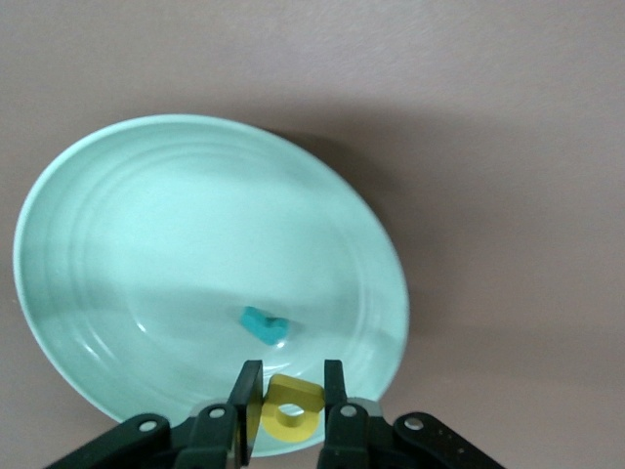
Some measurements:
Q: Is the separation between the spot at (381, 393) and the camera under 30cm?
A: Yes
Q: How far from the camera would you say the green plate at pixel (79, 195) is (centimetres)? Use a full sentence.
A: The green plate at pixel (79, 195) has a depth from the camera of 18.2cm.
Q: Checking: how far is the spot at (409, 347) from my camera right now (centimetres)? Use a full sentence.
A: The camera is separated from the spot at (409, 347) by 21.9cm.
